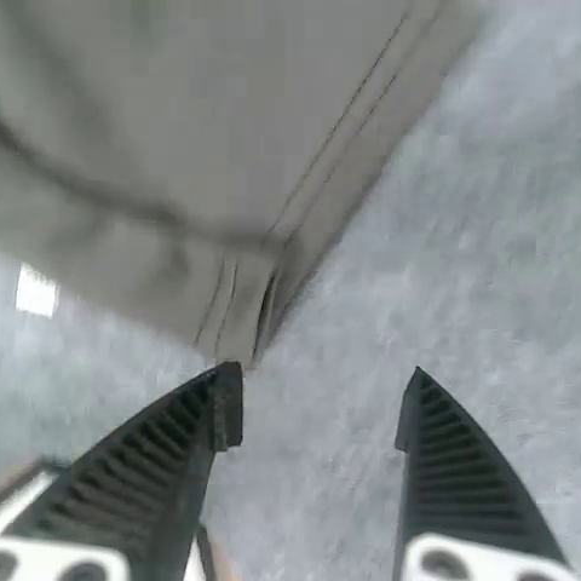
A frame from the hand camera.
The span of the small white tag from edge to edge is 1.5 cm.
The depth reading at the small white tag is 19.6 cm.
